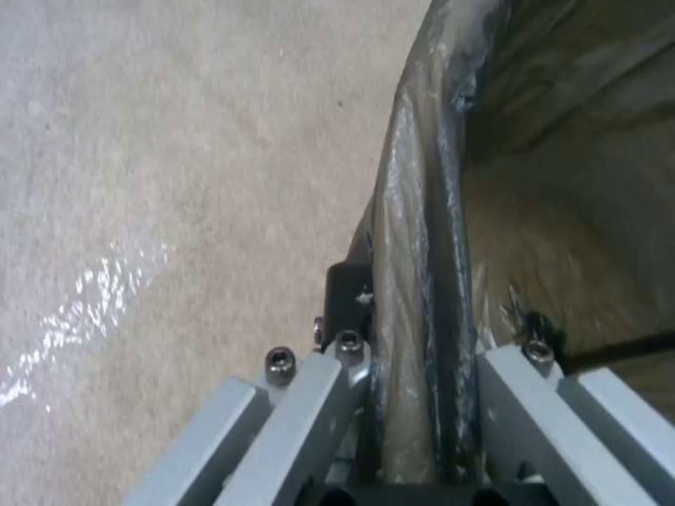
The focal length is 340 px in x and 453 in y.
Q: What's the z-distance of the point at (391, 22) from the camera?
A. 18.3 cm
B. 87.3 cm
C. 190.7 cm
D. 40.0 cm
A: D
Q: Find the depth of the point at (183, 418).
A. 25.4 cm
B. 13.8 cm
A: A
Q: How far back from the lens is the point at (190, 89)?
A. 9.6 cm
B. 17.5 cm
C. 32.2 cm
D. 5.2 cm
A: C
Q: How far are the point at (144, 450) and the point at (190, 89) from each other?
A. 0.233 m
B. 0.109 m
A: A
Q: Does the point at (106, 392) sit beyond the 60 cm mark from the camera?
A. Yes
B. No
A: B
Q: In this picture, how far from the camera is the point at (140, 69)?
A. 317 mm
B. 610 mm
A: A
